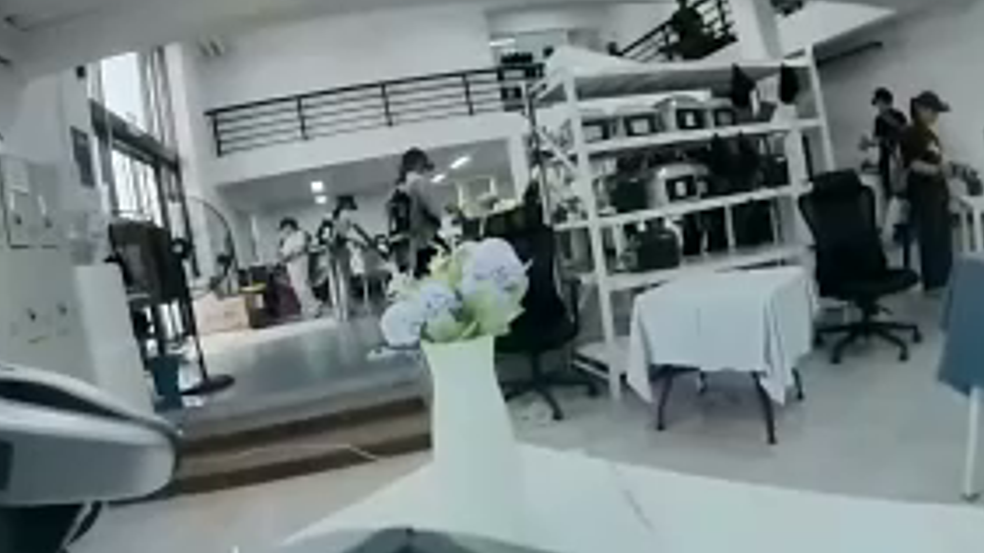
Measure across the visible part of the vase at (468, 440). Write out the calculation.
Real size ≈ 9.4 cm
Edge pixels: (430, 443), (518, 437)
Apparent size = √((518 − 430)² + (443 − 437)²) = 88 px
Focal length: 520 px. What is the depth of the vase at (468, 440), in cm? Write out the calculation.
Distance = focal length × real size ÷ apparent size = 520 × 9.4 ÷ 88 = 55.5 cm
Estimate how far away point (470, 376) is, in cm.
53.1
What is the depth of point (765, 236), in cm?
356.5
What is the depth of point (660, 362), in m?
2.252
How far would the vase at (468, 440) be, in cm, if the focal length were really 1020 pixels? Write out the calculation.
Distance = focal length × real size ÷ apparent size = 1020 × 9.4 ÷ 88 = 109.0 cm
